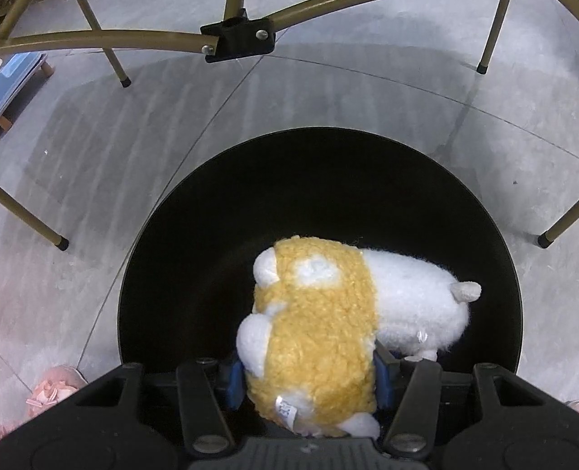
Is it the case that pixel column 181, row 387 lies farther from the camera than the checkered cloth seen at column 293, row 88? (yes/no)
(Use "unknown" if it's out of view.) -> unknown
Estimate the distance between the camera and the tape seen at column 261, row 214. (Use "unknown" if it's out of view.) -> unknown
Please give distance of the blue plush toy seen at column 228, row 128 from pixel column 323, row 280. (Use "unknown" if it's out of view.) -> unknown
